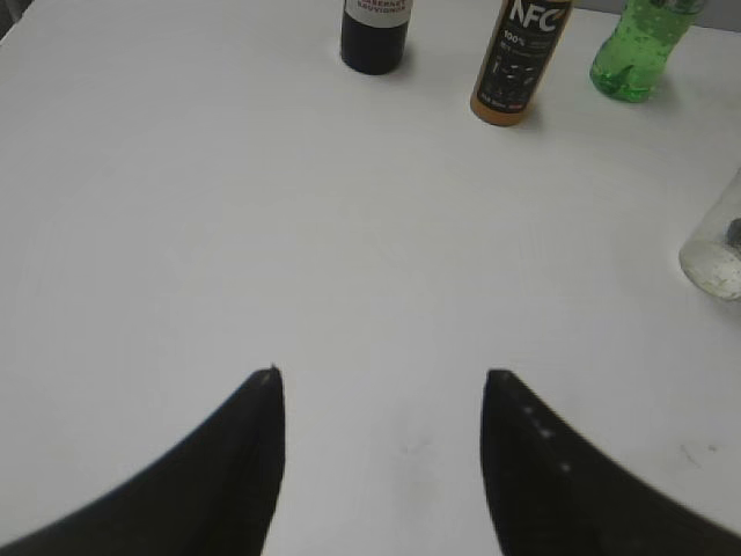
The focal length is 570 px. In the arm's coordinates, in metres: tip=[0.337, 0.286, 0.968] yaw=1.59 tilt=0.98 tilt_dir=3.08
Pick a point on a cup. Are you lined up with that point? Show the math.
Cup: pixel (719, 248)
Spot straight below the gripper: below the picture
Offset right in the picture ~ 0.264 m
Offset up in the picture ~ 0.201 m
Picture right, in the arm's axes = (cos(yaw), sin(yaw)) = (cos(1.59), sin(1.59)) = (-0.019, 1.000)
Picture up, in the arm's axes = (-sin(yaw), cos(yaw)) = (-1.000, -0.019)
Move = offset right * picture right + offset up * picture up = 0.264 * (-0.019, 1.000) + 0.201 * (-1.000, -0.019) = (-0.206, 0.260) m
Goal = tip + move = (0.337, 0.286) + (-0.206, 0.260) = (0.131, 0.546) m
Length of the move = sqrt((-0.206)**2 + 0.260**2) = 0.332 m
Lined up (within 0.02 m)? 0.332 >= 0.02, so no
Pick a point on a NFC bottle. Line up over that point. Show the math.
NFC bottle: pixel (521, 59)
Spot straight below the gripper: below the picture
Offset right in the picture ~ 0.132 m
Offset up in the picture ~ 0.357 m
Picture right, in the arm's axes = (cos(yaw), sin(yaw)) = (cos(1.59), sin(1.59)) = (-0.019, 1.000)
Picture up, in the arm's axes = (-sin(yaw), cos(yaw)) = (-1.000, -0.019)
Move = offset right * picture right + offset up * picture up = 0.132 * (-0.019, 1.000) + 0.357 * (-1.000, -0.019) = (-0.360, 0.125) m
Goal = tip + move = (0.337, 0.286) + (-0.360, 0.125) = (-0.023, 0.411) m
Length of the move = sqrt((-0.360)**2 + 0.125**2) = 0.381 m
Already lined up (within 0.02 m)? 0.381 >= 0.02, so no
